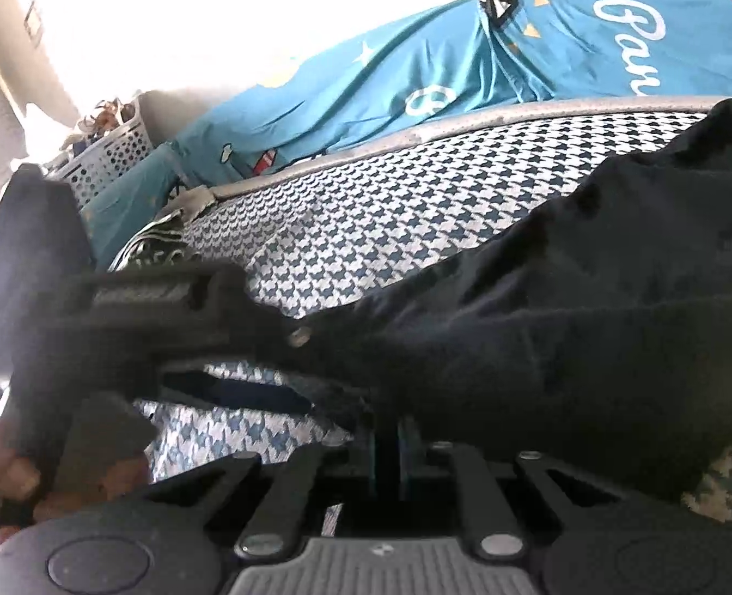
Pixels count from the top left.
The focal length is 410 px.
Between the white perforated basket seen at [105, 153] and the surface at [716, 444], the one closer to the camera is the surface at [716, 444].
Between the surface at [63, 120] and the surface at [627, 99], the one closer to the camera is the surface at [627, 99].
Between the surface at [307, 12] and the surface at [645, 375], the one closer to the camera is the surface at [645, 375].
Between the surface at [299, 307] and the surface at [361, 305], the one closer to the camera is the surface at [361, 305].
A string stretched from the white perforated basket seen at [105, 153] to the surface at [361, 305] would measure 83.5 cm.
The straight-line distance between the surface at [716, 444] and the surface at [645, 375] is 5.0 cm.
